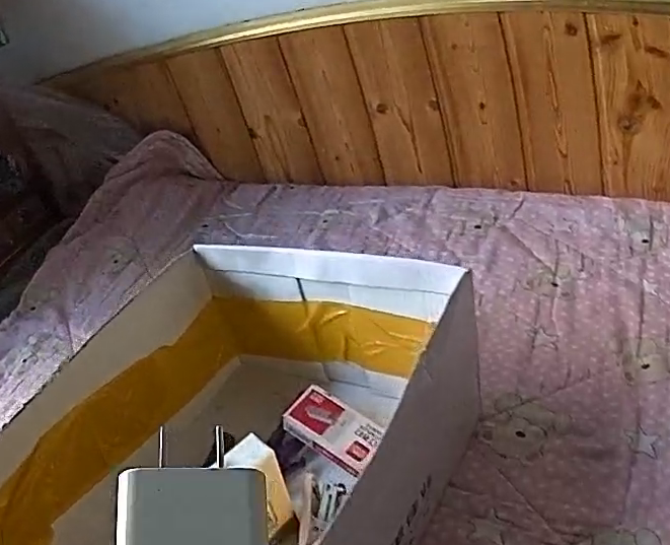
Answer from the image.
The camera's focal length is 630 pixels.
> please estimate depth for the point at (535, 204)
Looks like 26.1 in.
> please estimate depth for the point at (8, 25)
Looks like 35.0 in.
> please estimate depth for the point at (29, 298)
Looks like 29.2 in.
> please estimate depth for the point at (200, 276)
Looks like 19.0 in.
